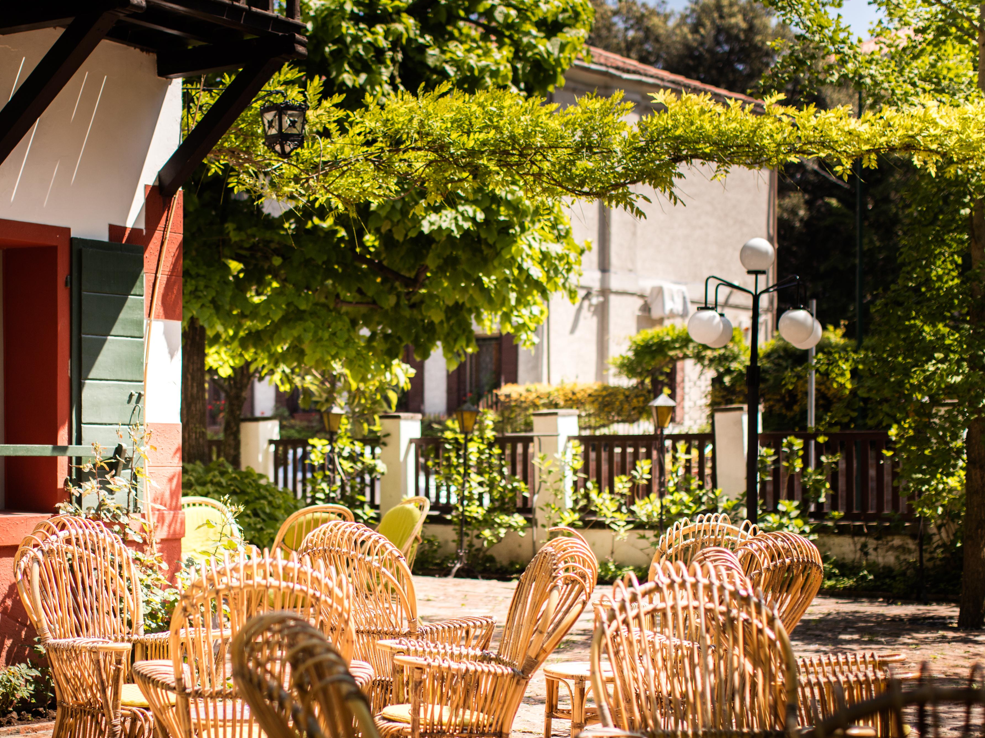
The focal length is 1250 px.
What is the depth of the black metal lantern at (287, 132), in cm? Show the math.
Edges: (286, 101), (286, 157)
True span ≈ 35.5 cm
Span in the image = 157 − 101 = 56 px
Distance = focal length × true span ÷ span in the image = 1250 × 35.5 ÷ 56 = 792.4 cm
